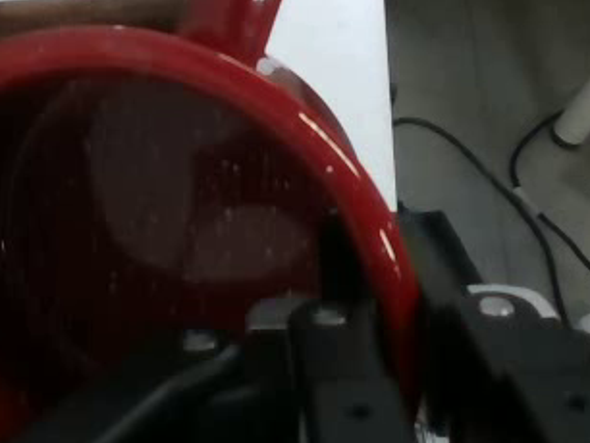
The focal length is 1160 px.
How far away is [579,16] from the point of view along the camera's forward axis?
1582 mm

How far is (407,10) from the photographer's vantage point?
1475mm

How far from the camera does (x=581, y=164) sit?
142.7cm

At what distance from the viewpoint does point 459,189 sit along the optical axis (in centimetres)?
134.4

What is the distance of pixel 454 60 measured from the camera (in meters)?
1.454

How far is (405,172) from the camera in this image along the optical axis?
1331mm

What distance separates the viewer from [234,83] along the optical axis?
16.2 centimetres

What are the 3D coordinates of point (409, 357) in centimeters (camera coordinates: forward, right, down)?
(16.8, 1.6, 1.9)

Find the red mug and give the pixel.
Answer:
(89, 262)

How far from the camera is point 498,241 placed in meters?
1.320

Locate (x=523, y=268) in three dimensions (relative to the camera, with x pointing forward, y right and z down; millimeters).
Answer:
(1312, 247, 50)
